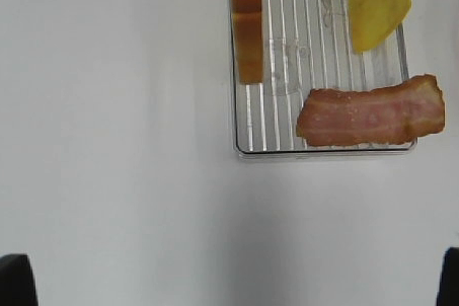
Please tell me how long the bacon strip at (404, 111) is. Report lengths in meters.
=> 0.113
